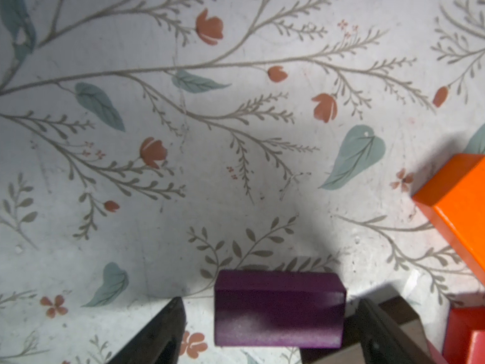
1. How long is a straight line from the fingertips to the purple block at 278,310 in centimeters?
0.3 centimetres.
